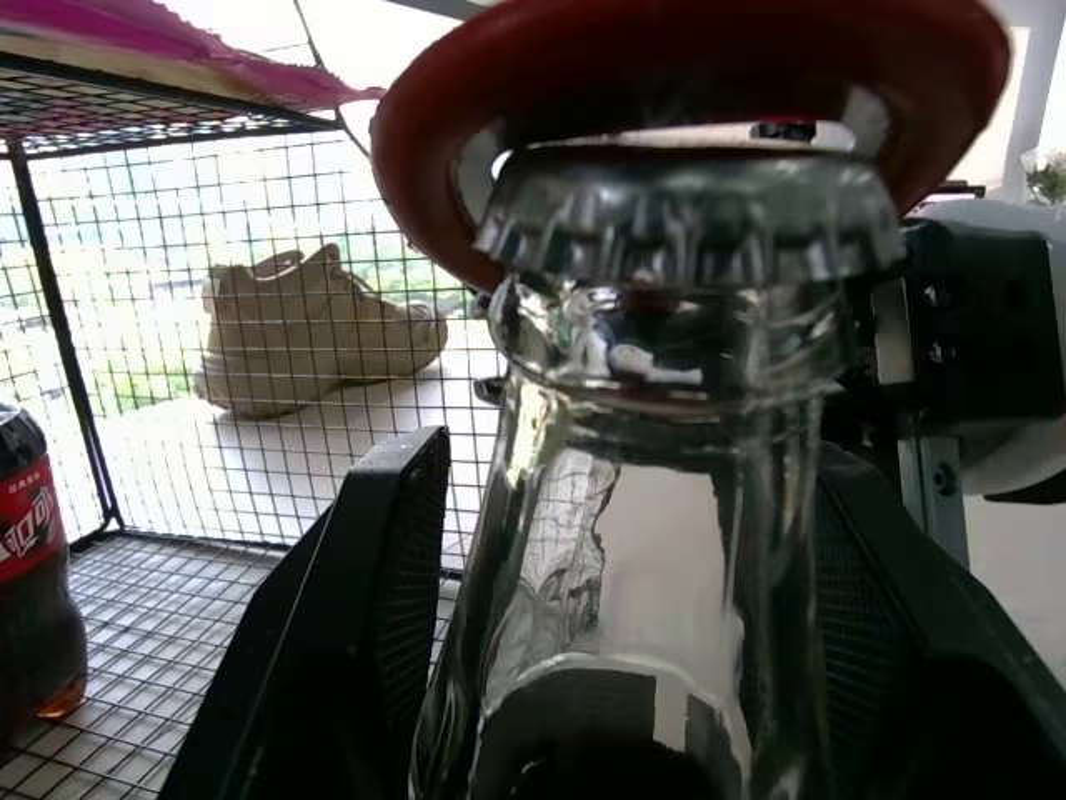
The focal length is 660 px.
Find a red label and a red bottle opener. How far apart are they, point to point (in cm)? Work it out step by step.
Red label: at (30, 525), depth ≈ 20.1 cm
Red bottle opener: at (538, 70), depth ≈ 5.5 cm
Gap across the image ≈ 17.1 cm
Depth gap = 20.1 - 5.5 = 14.6 cm
Straight-line distance = sqrt(gap across the image^2 + depth gap^2) = sqrt(17.1^2 + 14.6^2) = 22.5 cm
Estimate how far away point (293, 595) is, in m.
0.066
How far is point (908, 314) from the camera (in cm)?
12.6
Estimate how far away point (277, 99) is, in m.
0.210
